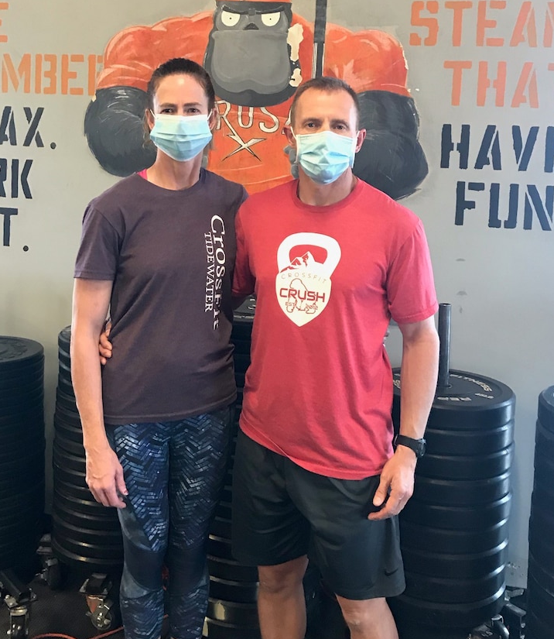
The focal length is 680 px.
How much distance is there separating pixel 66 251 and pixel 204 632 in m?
1.37

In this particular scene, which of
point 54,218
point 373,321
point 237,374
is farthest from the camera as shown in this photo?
point 54,218

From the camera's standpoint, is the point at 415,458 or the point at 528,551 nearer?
the point at 415,458

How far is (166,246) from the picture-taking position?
1481mm

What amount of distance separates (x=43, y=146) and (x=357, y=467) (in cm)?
169

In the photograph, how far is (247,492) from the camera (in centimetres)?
159

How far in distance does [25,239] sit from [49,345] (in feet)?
1.34

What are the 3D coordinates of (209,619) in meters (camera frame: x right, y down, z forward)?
(-0.21, 0.91, 2.13)

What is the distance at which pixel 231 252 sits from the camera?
5.19 feet

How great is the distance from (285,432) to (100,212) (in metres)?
0.62

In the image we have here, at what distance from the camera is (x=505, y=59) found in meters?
2.06

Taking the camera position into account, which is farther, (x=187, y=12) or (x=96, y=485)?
(x=187, y=12)

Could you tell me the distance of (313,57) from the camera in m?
2.18

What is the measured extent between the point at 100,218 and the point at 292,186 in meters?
0.43

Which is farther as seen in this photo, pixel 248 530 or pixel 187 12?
pixel 187 12

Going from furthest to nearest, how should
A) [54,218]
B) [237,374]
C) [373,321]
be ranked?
[54,218] > [237,374] > [373,321]

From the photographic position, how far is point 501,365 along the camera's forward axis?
2.21 m

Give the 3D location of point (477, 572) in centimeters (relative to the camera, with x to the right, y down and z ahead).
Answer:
(55, 69, 191)

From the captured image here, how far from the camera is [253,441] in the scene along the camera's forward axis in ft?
5.18

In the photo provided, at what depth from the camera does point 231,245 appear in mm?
1583

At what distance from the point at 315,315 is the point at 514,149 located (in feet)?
3.48

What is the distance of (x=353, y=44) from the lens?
7.04ft

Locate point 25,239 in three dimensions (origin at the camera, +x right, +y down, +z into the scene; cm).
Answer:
(-93, -30, 251)
